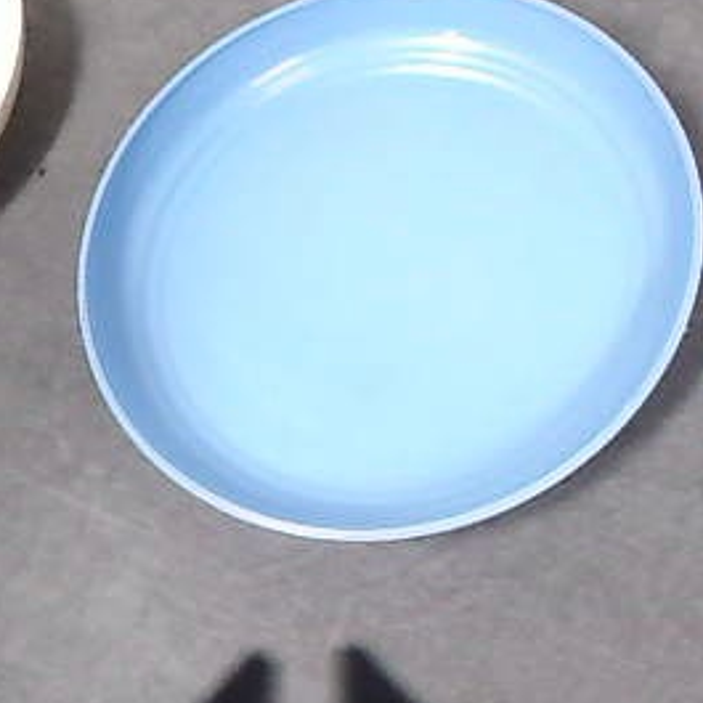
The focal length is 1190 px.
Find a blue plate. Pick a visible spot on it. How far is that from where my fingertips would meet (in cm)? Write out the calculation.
Where the fingertips would meet: at (311, 689), depth: about 12.3 cm
Blue plate: at (396, 240), depth: about 40.1 cm
Forward = object depth - fingertip depth = 40.1 - 12.3 = 27.8 cm
Right of the fingertips: about 3.1 cm
Down from the fingertips: about -8.4 cm
Straight-line distance = sqrt(forward^2 + right^2 + down^2) = sqrt(27.8^2 + 3.1^2 + (-8.4)^2) = 29.2 cm
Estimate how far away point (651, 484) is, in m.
0.358
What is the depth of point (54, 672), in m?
0.377
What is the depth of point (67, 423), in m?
0.410
